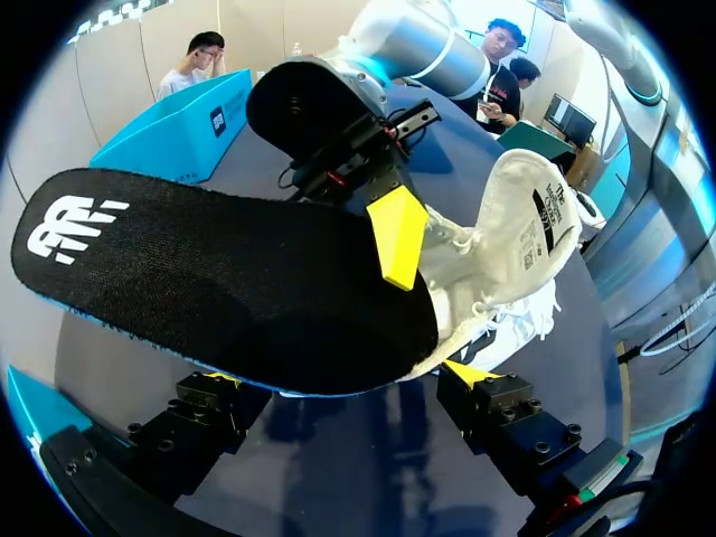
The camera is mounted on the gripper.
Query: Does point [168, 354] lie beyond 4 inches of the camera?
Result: Yes.
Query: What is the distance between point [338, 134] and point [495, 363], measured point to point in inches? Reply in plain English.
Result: It's about 8.2 inches.
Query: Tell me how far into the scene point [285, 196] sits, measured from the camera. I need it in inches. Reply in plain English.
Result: Roughly 11.8 inches from the viewpoint.
